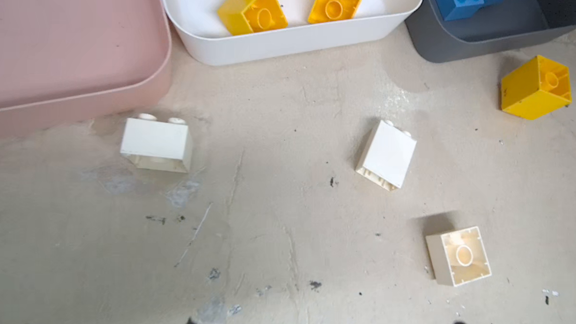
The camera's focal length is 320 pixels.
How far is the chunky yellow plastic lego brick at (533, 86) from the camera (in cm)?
26.7
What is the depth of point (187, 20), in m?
0.23
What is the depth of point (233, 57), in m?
0.22
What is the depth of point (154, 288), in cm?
18.5
